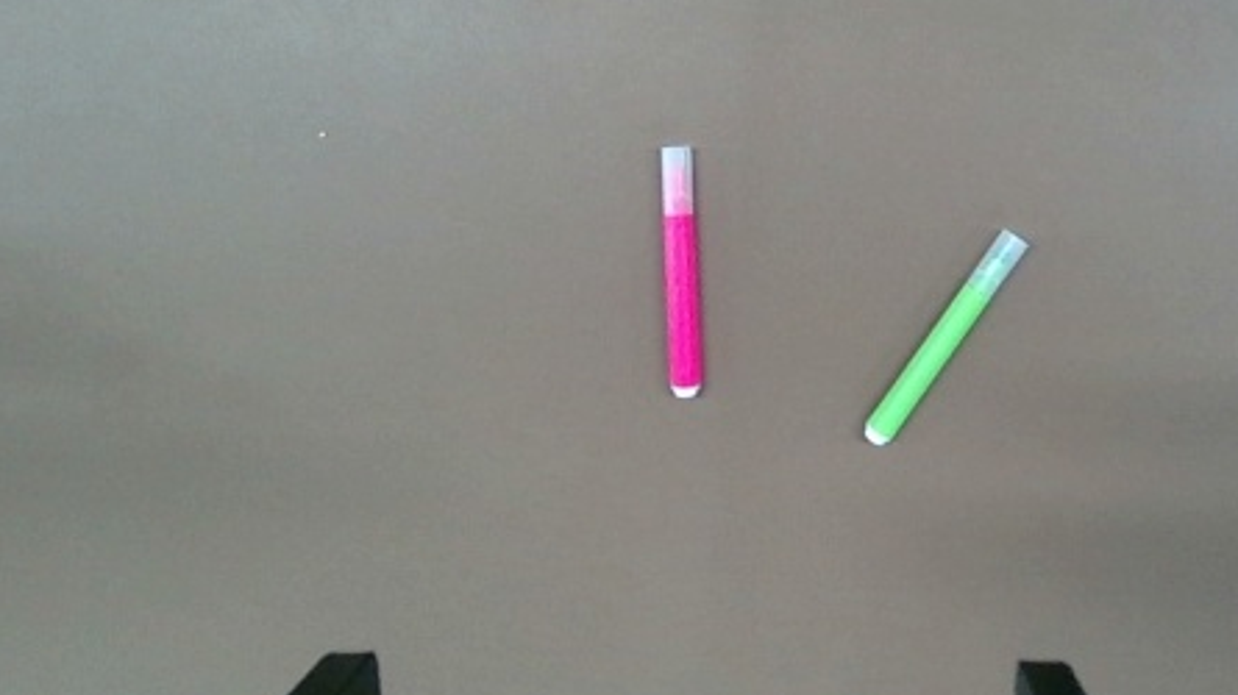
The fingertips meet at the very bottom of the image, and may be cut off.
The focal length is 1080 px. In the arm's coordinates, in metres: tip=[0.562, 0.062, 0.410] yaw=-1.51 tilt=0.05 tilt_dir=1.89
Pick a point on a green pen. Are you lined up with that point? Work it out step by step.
Green pen: pixel (1005, 251)
Spot straight below the gripper: (790, 308)
Gap right in the image ≈ 0.112 m
Gap up in the image ≈ 0.030 m
Image right, in the arm's axes = (cos(yaw), sin(yaw)) = (cos(-1.51), sin(-1.51)) = (0.061, -0.998)
Image up, in the arm's axes = (-sin(yaw), cos(yaw)) = (0.998, 0.061)
Move = gap right * image right + gap up * image up = 0.112 * (0.061, -0.998) + 0.030 * (0.998, 0.061) = (0.037, -0.110) m
Target = tip + move = (0.562, 0.062) + (0.037, -0.110) = (0.599, -0.048) m
Length of the move = sqrt(0.037^2 + (-0.110)^2) = 0.116 m
Lined up (within 0.02 m)? 0.116 >= 0.02, so no
